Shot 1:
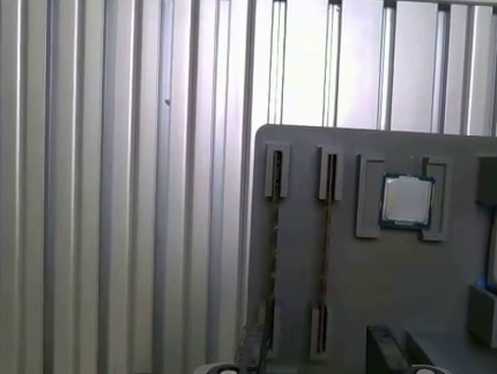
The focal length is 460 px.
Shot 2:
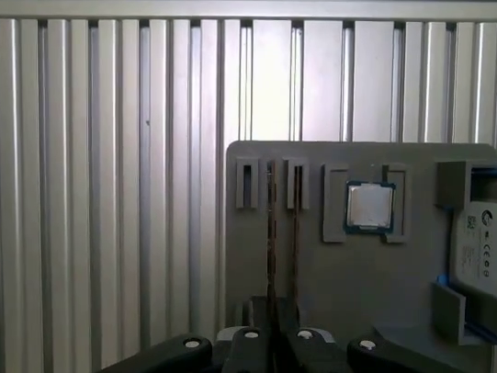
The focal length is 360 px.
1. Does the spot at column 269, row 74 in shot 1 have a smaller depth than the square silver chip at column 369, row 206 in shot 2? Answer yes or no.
no
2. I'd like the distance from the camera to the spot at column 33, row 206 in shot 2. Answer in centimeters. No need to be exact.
28
